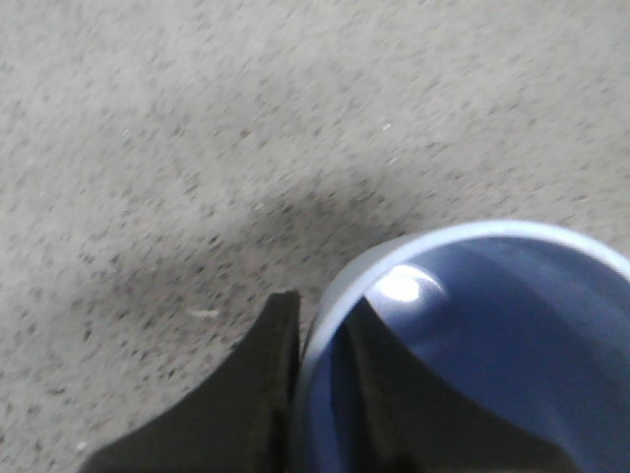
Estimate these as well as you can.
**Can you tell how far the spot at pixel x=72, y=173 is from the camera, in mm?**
~196 mm

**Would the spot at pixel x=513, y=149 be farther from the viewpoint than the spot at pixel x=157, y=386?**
yes

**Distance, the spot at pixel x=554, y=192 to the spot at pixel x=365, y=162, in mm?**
~89 mm

